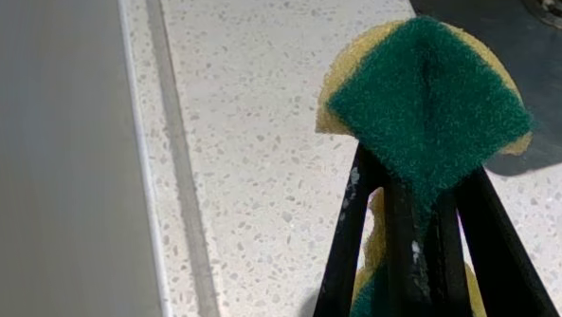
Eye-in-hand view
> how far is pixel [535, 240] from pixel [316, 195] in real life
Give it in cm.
11.7 cm
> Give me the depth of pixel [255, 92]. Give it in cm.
37.0 cm
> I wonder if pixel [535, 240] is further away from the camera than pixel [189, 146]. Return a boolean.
False
